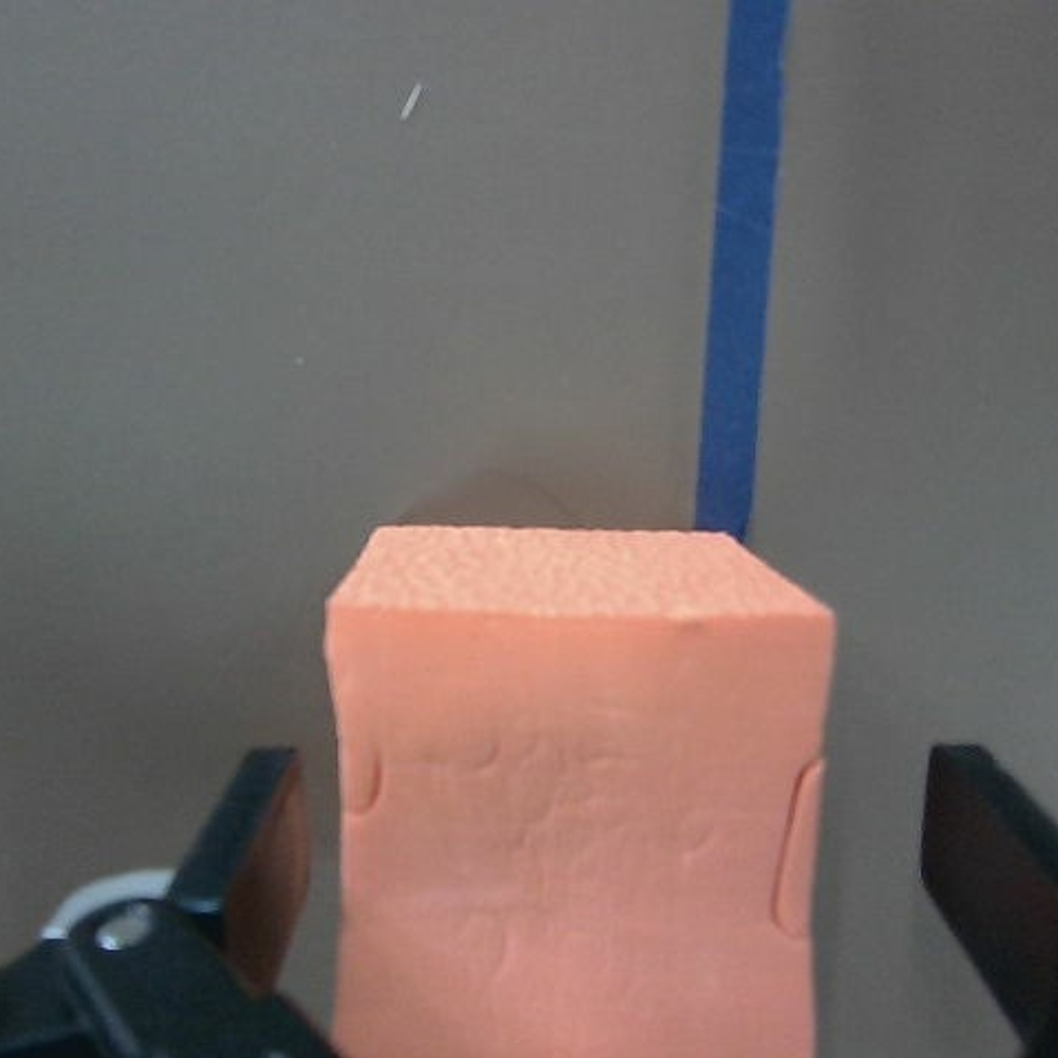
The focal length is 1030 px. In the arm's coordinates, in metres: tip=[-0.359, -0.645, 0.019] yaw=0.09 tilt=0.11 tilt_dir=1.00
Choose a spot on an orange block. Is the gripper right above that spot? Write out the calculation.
Orange block: at (579, 712)
Going straight down, the gripper lands at: (611, 777)
Gap right in the picture ≈ -0.008 m
Gap up in the picture ≈ 0.023 m
Picture right, in the arm's axes = (cos(yaw), sin(yaw)) = (cos(0.09), sin(0.09)) = (0.996, 0.090)
Picture up, in the arm's axes = (-sin(yaw), cos(yaw)) = (-0.090, 0.996)
Move = gap right × picture right + gap up × picture up = -0.008 × (0.996, 0.090) + 0.023 × (-0.090, 0.996) = (-0.010, 0.022) m
Target = tip + move = (-0.359, -0.645) + (-0.010, 0.022) = (-0.369, -0.623) m
Distance to move = √((-0.010)² + 0.022²) = 0.024 m
Lined up (within 0.02 m)? 0.024 ≥ 0.02, so no
